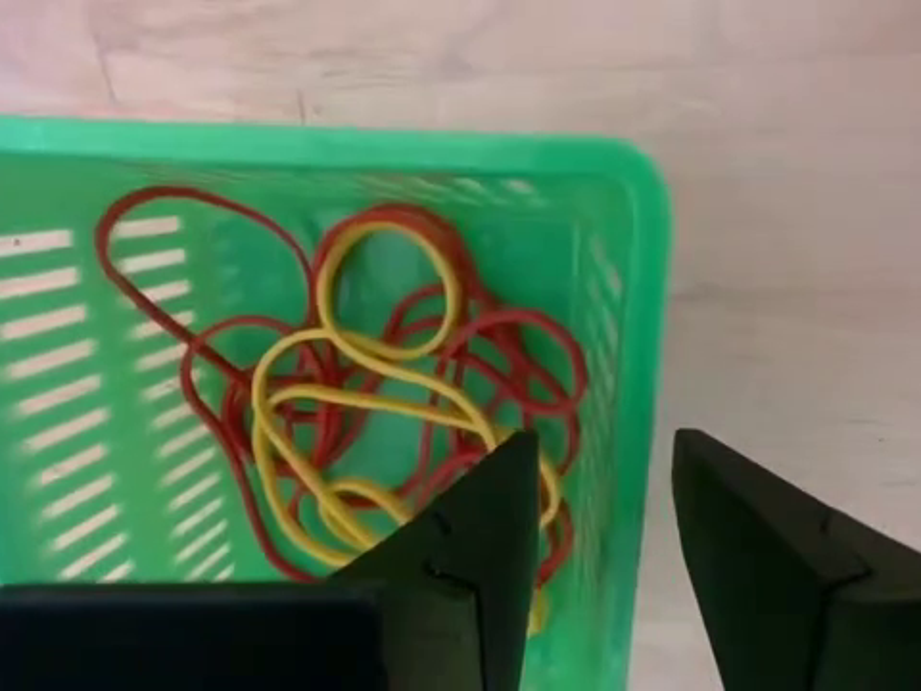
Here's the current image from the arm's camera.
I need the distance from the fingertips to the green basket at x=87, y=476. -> 10.8 cm.
